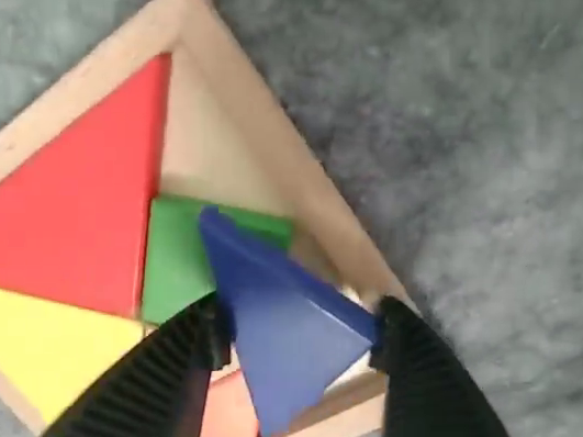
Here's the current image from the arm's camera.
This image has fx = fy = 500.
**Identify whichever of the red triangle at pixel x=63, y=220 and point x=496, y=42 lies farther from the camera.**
The red triangle at pixel x=63, y=220, I'd say.

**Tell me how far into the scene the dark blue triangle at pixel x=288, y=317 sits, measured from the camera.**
That's 0.115 metres.

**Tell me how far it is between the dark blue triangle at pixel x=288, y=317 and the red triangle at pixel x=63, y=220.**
Just about 0.068 metres.

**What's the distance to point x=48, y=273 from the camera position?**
It's roughly 0.140 metres from the lens.

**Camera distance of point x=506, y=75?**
Estimated at 0.114 metres.

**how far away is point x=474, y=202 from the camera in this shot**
About 0.124 metres from the camera.

